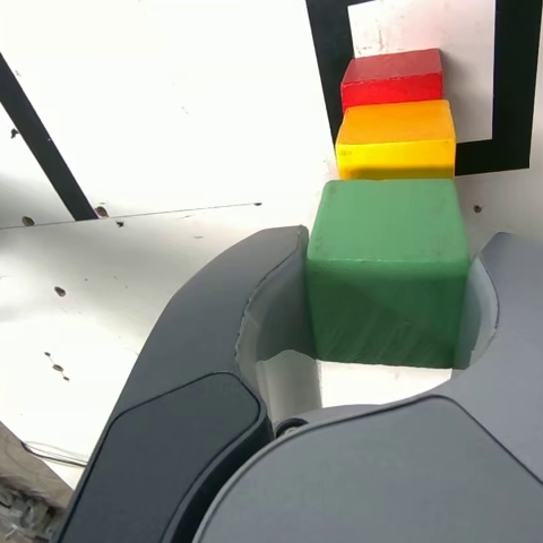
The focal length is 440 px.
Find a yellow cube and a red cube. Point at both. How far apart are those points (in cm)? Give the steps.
Yellow cube: pixel (404, 140), depth ~ 14.7 cm
Red cube: pixel (408, 76), depth ~ 17.1 cm
Difference across the image ~ 3.3 cm
Depth difference = 17.1 - 14.7 = 2.4 cm
Total distance = sqrt(difference across the image**2 + depth difference**2) = sqrt(3.3**2 + 2.4**2) = 4.1 cm
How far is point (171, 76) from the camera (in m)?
0.23
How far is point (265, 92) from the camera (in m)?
0.22
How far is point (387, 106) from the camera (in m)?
0.17
